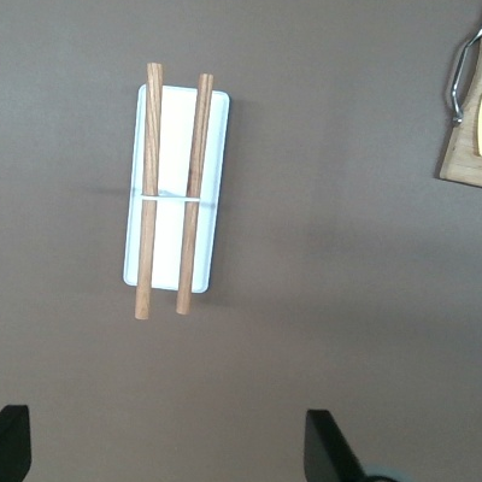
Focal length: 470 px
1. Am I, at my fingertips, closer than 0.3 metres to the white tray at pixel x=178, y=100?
No
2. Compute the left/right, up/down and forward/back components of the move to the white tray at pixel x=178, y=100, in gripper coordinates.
0.012 metres to the left, 0.208 metres up, 0.380 metres forward
